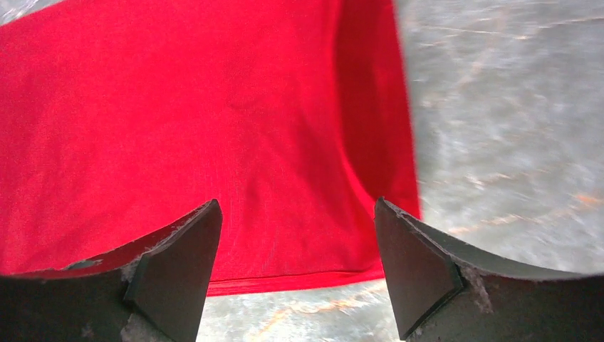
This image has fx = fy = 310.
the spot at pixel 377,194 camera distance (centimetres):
19.9
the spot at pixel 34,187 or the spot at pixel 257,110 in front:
spot at pixel 257,110
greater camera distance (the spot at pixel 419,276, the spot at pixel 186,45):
spot at pixel 186,45
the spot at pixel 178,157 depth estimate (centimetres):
22.6
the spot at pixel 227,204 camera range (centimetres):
22.5
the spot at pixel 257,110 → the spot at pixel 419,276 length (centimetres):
15.0
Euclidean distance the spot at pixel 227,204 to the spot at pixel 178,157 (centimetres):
5.0
